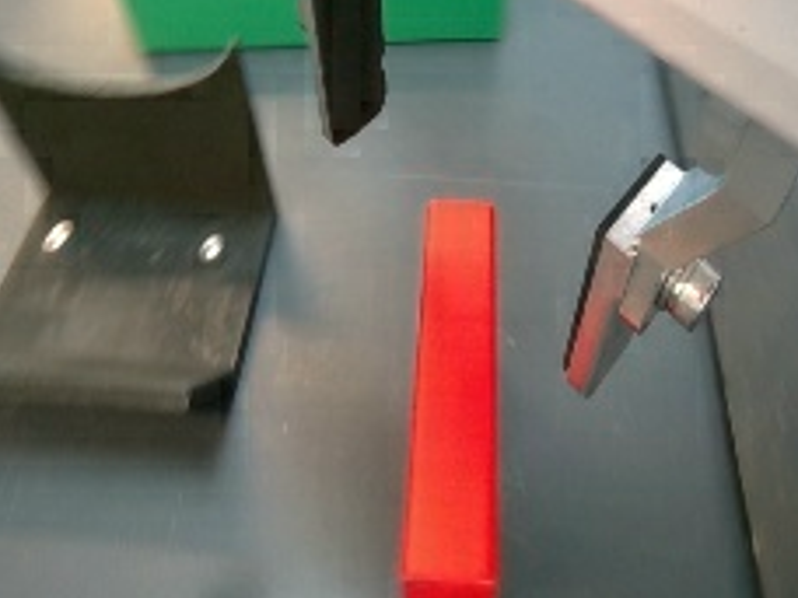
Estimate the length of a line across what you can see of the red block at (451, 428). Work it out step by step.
Real size ≈ 2.3 cm
Endpoints: (414, 428), (495, 428)
Size in pixels = 495 - 414 = 81 px
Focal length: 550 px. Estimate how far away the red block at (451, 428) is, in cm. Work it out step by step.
Depth = focal length * real size / size in pixels = 550 * 2.3 / 81 = 15.6 cm
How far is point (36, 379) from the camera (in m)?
0.192
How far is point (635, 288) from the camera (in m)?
0.115
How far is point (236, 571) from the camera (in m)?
0.199
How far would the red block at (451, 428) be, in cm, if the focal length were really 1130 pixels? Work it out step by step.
Depth = focal length * real size / size in pixels = 1130 * 2.3 / 81 = 32.1 cm
